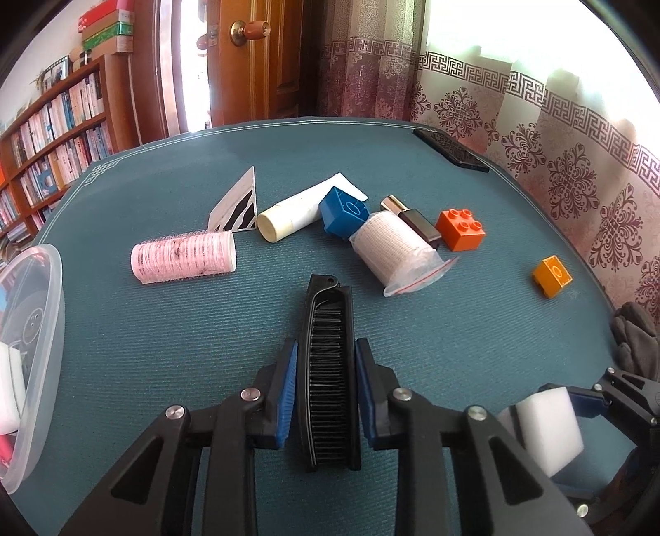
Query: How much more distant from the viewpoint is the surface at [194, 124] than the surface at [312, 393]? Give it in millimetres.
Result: about 2048 millimetres
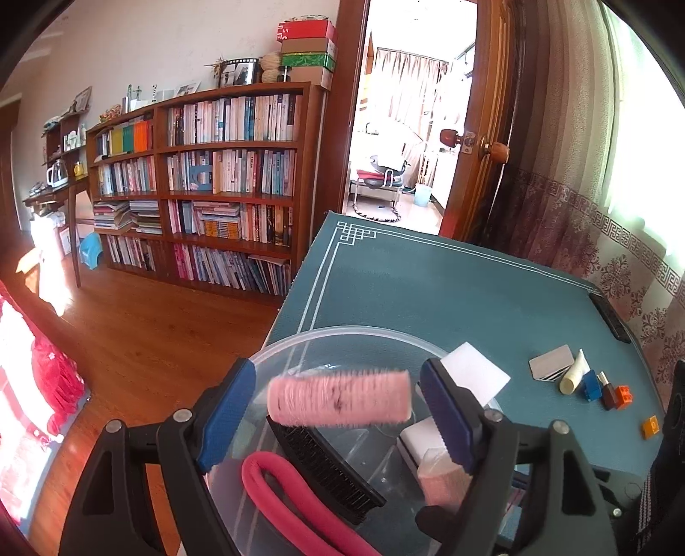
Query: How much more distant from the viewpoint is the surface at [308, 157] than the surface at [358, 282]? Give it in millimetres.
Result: about 651 millimetres
